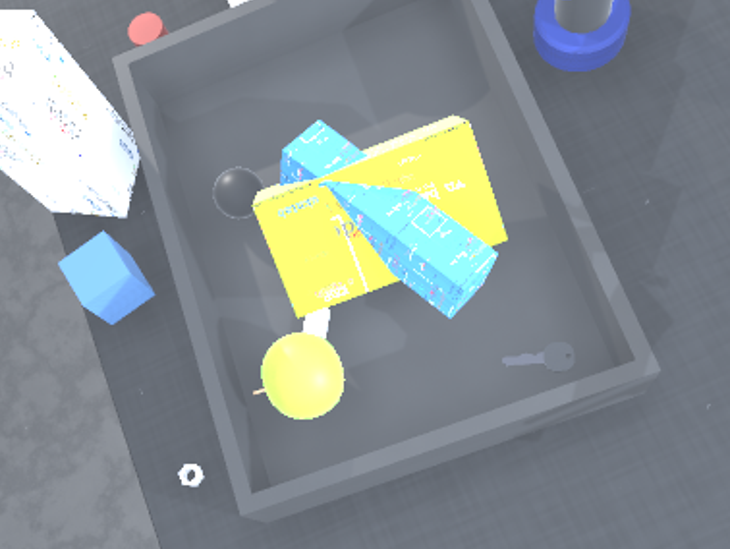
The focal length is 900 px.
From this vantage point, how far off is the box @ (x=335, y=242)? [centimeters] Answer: 66.8cm
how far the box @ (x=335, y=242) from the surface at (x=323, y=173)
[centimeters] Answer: 5.1cm
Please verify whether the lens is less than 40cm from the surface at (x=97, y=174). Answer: Nope
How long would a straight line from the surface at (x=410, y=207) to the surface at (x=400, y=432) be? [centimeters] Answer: 17.3cm
